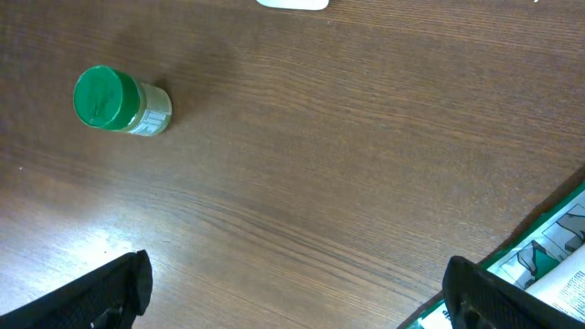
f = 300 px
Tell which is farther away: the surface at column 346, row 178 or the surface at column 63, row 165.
The surface at column 63, row 165.
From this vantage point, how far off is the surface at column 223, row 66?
0.365 metres.
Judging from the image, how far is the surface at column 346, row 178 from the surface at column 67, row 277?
0.422 metres.
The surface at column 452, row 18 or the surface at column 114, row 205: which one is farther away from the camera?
The surface at column 114, row 205.
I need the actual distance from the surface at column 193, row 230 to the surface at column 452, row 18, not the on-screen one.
0.377 metres.
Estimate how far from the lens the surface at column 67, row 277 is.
0.423 metres.
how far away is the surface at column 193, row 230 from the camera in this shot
0.373 metres.
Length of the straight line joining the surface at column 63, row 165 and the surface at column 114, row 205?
0.107 metres.
